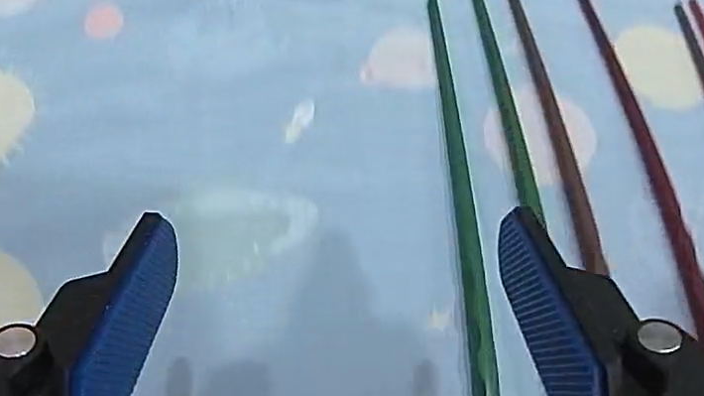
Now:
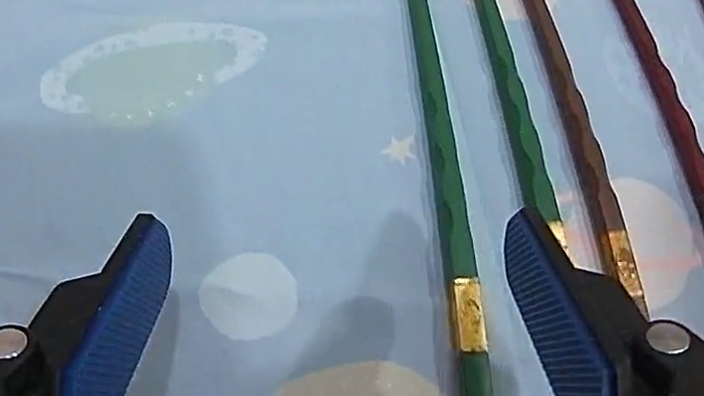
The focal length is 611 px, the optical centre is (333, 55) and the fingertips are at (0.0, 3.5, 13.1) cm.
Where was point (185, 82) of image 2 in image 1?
[242, 254]
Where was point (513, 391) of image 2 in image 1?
out of view
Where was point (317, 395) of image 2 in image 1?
out of view
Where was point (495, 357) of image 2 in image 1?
out of view
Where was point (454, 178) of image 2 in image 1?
[488, 351]
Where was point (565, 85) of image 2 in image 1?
[592, 250]
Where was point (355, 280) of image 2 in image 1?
out of view
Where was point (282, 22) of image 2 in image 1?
[331, 190]
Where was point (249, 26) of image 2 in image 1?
[300, 194]
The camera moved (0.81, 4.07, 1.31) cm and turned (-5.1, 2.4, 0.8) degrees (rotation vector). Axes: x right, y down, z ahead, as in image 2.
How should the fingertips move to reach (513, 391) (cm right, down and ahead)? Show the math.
Match in image 1: out of view, so can't triangulate
Depth by eye ≈ 12.9 cm
Right of the camera ≈ 4.4 cm
Down from the camera ≈ 8.2 cm
Offset = (right, down, depth) - fingertips = (4.4, 8.2, 12.9) - (0.0, 3.5, 13.1) = (4.4, 4.7, -0.2) cm
Between the fingers? no
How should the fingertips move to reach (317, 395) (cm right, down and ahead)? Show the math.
Match in image 1: out of view, so can't triangulate
Depth by eye ≈ 12.9 cm
Right of the camera ≈ -0.4 cm
Down from the camera ≈ 8.1 cm
Offset = (right, down, depth) - fingertips = (-0.4, 8.1, 12.9) - (0.0, 3.5, 13.1) = (-0.4, 4.6, -0.2) cm
Between the fingers? no
